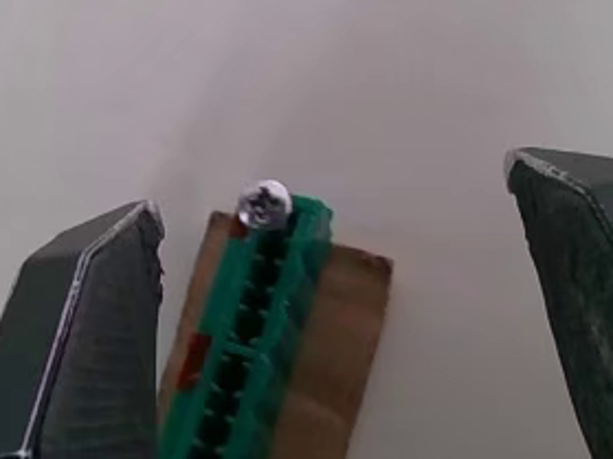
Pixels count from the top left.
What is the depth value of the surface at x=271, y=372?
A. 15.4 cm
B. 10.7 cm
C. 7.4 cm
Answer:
B
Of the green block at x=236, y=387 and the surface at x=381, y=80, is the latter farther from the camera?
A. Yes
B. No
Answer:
A
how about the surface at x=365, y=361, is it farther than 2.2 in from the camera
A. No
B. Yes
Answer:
B
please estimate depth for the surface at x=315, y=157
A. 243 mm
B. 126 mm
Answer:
B
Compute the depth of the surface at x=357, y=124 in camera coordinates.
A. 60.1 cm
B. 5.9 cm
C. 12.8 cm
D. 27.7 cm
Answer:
C
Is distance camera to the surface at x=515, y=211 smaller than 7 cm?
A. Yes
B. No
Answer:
B
